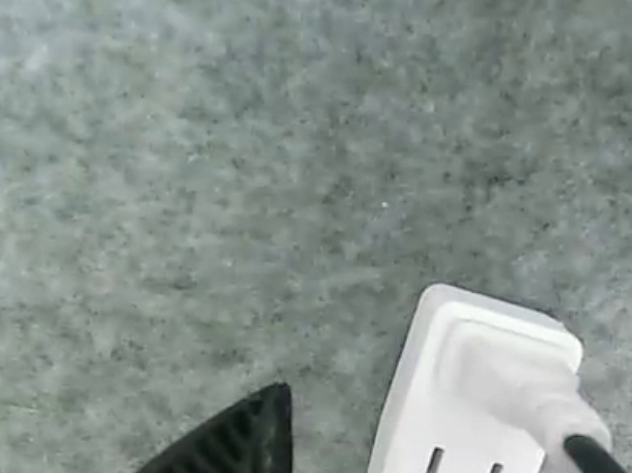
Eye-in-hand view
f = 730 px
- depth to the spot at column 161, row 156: 14.7 cm
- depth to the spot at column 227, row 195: 14.8 cm
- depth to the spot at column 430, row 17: 14.3 cm
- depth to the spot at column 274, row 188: 14.8 cm
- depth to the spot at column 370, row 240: 14.9 cm
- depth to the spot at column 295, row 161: 14.7 cm
